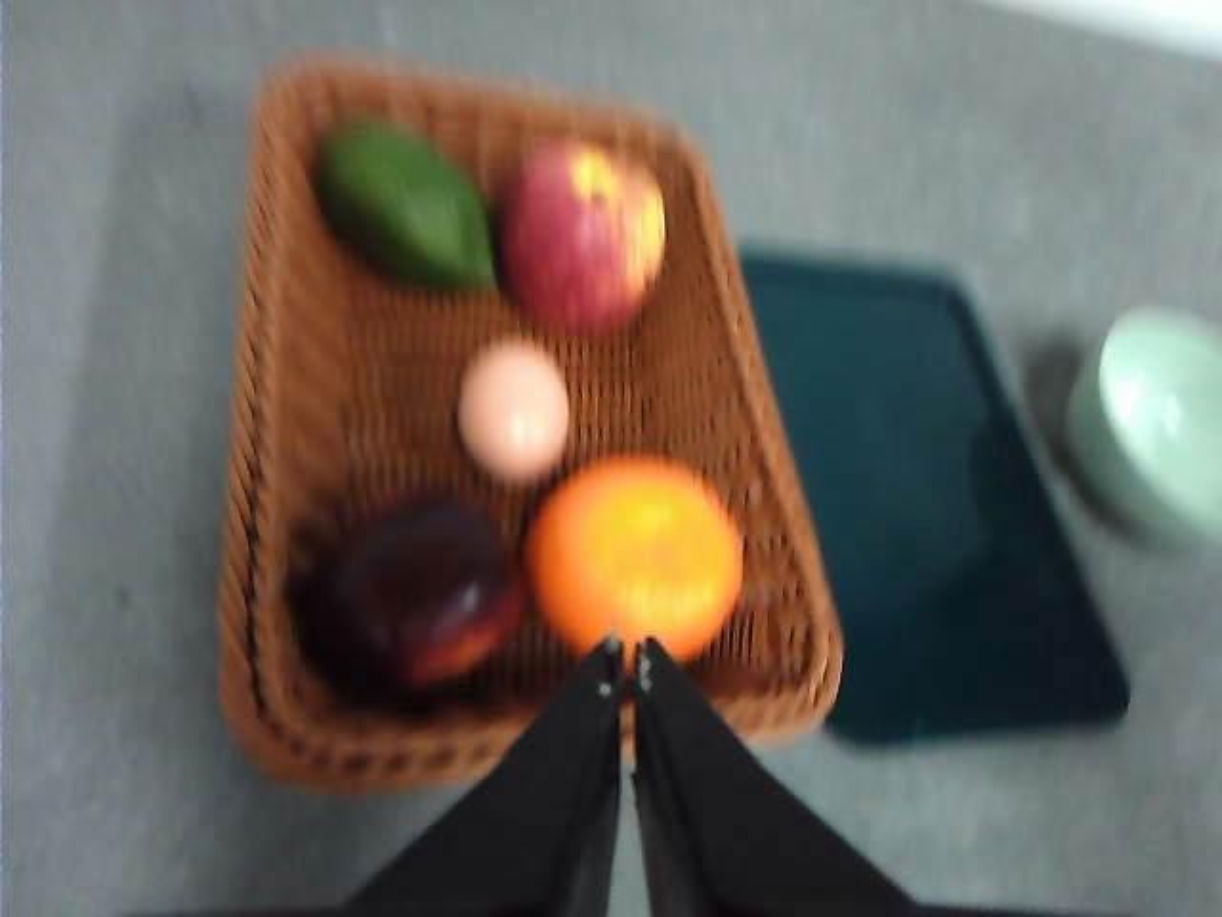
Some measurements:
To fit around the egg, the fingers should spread 4.1 cm.
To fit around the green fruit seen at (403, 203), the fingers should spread 5.3 cm.
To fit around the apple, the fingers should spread 6.8 cm.
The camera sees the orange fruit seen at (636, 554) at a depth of 28.7 cm.
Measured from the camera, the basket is 27.9 cm away.
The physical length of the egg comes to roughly 5.8 cm.
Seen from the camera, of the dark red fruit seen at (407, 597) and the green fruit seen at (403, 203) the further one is the green fruit.
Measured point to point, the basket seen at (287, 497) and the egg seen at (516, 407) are 8.7 cm apart.
